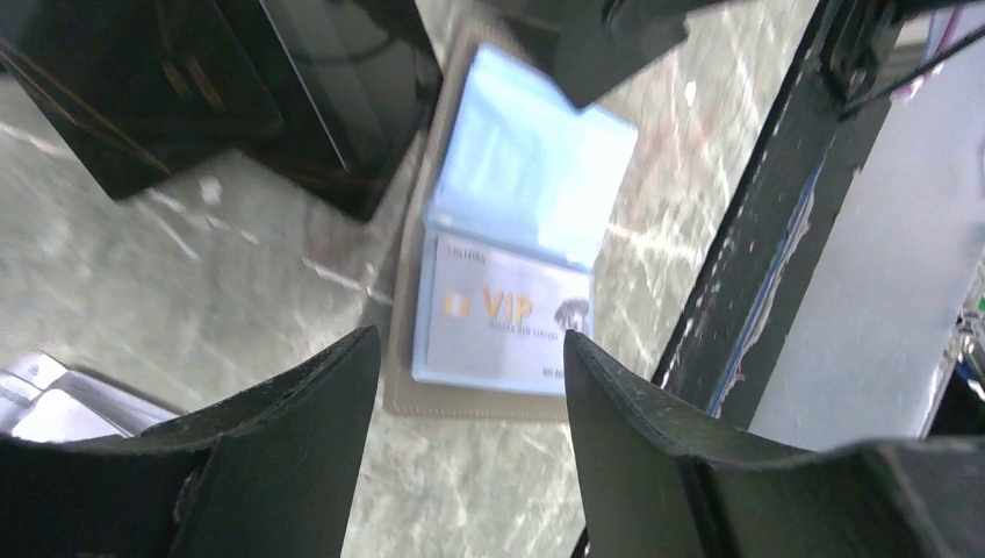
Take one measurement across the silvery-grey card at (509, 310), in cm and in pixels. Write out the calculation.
Real size ≈ 5.7 cm
Opposite edges: (497, 388), (518, 256)
Size in pixels = √((518 − 497)² + (388 − 256)²) = 134 px
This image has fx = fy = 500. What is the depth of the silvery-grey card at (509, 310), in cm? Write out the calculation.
Distance from the camera = focal length × real size ÷ size in pixels = 500 × 5.7 ÷ 134 = 21.3 cm
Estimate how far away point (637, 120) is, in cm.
26.0
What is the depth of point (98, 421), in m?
0.149
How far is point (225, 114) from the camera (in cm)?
15.3
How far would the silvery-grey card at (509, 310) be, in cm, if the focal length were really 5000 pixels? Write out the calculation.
Distance from the camera = focal length × real size ÷ size in pixels = 5000 × 5.7 ÷ 134 = 212.7 cm
